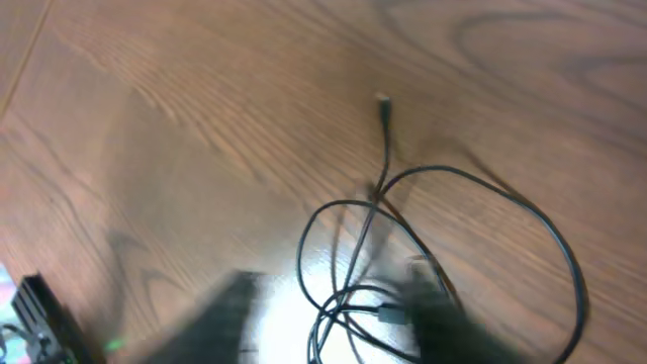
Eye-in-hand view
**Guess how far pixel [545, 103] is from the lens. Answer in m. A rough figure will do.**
0.29

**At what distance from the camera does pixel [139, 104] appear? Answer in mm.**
531

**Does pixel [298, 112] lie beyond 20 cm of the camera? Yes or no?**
Yes.

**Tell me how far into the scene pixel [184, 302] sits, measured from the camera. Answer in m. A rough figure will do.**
0.44

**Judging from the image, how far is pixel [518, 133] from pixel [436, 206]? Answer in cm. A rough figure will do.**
10

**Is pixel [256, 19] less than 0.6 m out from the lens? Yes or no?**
Yes.

